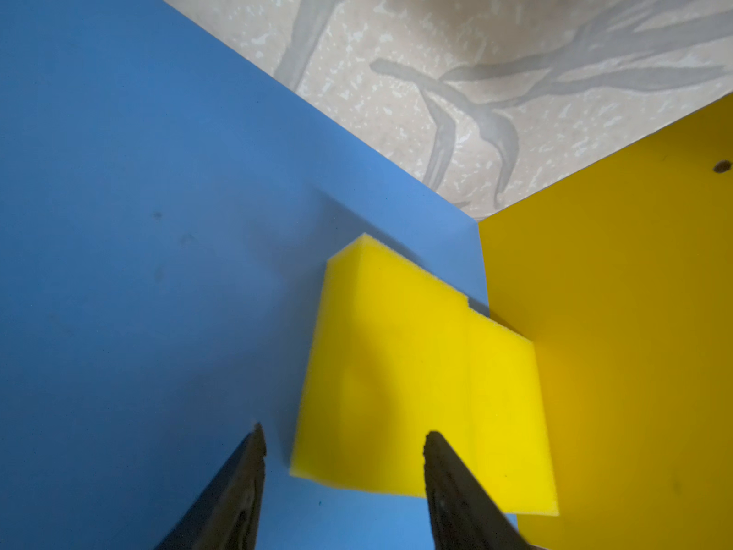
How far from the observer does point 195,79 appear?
13.2 centimetres

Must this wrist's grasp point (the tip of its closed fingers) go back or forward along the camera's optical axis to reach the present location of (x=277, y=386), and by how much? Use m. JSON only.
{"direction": "forward", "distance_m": 0.022}

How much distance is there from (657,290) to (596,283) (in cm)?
2.6

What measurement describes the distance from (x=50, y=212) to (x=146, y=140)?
0.133ft

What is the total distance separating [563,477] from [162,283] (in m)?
0.21

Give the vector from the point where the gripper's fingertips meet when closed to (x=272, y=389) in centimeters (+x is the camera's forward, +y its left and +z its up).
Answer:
(2.0, 2.8, 1.0)

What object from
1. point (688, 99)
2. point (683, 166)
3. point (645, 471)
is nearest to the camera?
point (645, 471)

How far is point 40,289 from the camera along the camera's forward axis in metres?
0.08

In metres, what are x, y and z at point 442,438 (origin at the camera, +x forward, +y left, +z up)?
(0.089, -0.021, -0.043)

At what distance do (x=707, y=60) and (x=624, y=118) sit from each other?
0.171 feet

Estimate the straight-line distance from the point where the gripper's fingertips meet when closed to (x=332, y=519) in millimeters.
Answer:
41

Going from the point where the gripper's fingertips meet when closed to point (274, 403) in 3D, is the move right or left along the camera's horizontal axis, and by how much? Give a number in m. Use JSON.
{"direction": "left", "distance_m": 0.027}

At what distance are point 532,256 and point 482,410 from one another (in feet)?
0.38

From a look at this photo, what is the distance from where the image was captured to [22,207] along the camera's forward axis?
0.08 meters

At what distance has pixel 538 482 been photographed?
163mm

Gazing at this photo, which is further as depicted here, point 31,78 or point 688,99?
point 688,99

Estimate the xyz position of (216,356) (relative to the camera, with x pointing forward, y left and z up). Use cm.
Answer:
(10.5, 5.3, -2.7)

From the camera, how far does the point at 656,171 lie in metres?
0.18

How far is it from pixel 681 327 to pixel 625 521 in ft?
0.28

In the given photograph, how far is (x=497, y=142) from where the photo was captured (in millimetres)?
324

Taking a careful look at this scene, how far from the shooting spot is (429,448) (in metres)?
0.09

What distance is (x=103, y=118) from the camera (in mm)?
103

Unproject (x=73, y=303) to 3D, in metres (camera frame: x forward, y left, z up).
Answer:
(0.084, 0.086, -0.008)

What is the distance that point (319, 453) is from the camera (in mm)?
102

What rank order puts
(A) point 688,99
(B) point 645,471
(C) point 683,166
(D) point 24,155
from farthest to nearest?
(A) point 688,99
(C) point 683,166
(B) point 645,471
(D) point 24,155

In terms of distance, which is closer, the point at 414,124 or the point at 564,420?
the point at 564,420

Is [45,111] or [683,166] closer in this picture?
[45,111]
